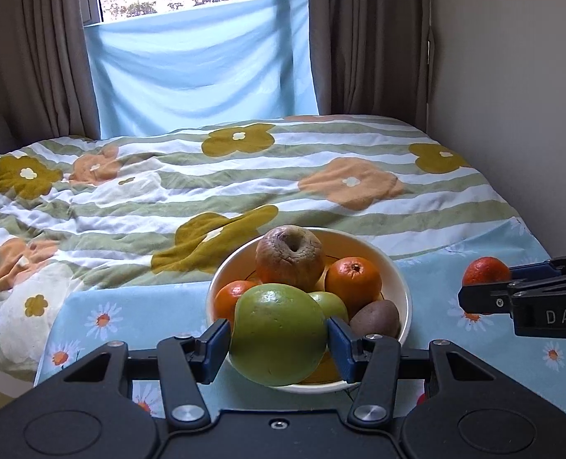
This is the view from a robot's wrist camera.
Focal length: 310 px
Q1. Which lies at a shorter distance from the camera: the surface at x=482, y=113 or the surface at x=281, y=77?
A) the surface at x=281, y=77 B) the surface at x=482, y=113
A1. B) the surface at x=482, y=113

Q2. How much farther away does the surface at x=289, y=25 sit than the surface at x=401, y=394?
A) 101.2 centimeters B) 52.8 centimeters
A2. A) 101.2 centimeters

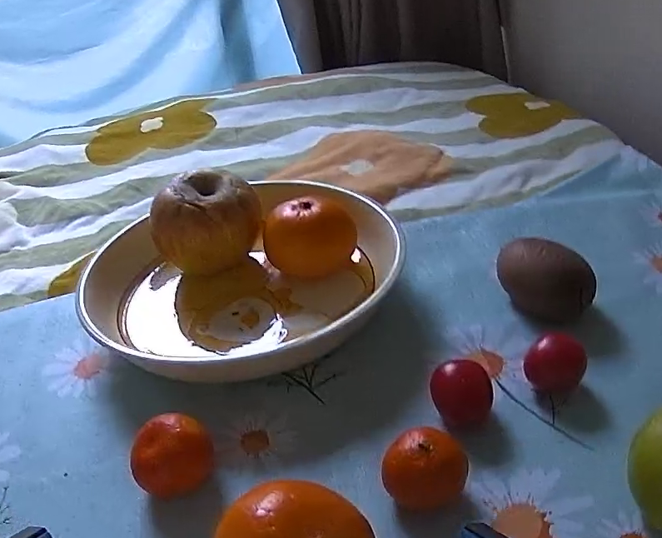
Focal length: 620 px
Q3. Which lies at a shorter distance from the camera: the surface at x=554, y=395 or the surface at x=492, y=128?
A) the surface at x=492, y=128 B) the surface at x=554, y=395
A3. B) the surface at x=554, y=395

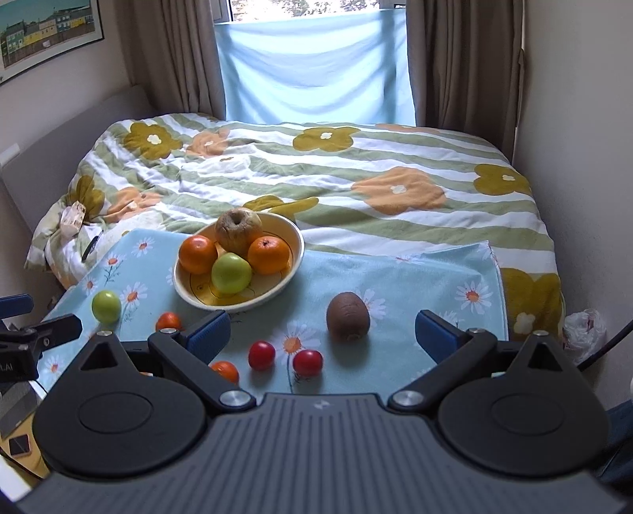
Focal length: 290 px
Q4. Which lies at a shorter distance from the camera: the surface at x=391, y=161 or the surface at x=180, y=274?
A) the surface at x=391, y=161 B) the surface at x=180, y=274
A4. B) the surface at x=180, y=274

